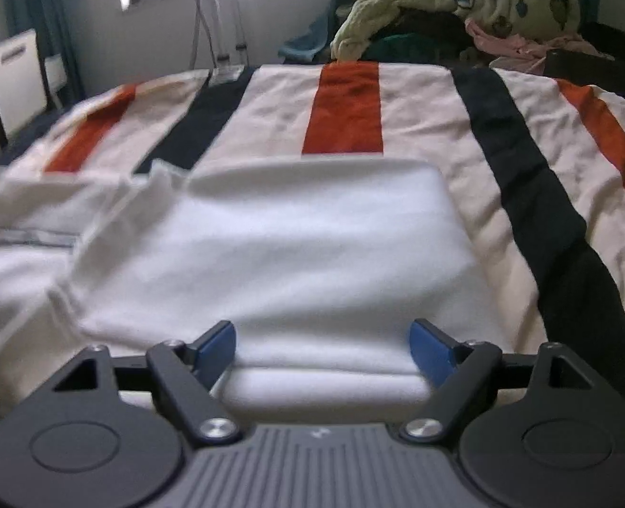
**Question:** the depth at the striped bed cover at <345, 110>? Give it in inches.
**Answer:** 17.3 in

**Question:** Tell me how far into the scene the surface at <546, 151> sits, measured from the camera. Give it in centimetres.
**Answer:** 36.0 cm

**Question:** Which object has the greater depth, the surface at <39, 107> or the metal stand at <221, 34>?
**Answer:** the metal stand at <221, 34>

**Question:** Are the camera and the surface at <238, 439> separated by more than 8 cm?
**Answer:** no

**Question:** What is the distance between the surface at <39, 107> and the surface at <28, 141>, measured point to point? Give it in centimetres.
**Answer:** 92.8 cm

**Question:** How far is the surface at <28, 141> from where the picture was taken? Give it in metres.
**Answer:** 0.492 m

